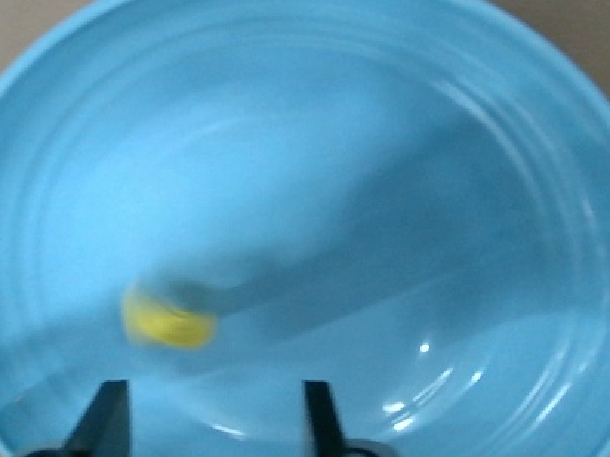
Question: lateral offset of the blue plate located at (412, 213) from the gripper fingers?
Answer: 0.056 meters to the right

